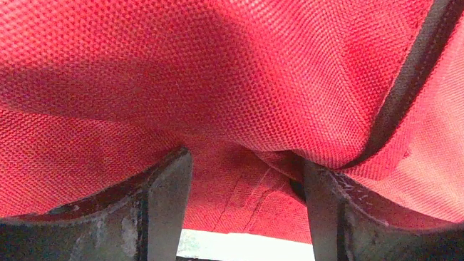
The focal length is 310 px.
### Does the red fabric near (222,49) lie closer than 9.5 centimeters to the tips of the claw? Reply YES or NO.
YES

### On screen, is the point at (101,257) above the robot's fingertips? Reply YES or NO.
NO

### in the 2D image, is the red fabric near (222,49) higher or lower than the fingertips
higher

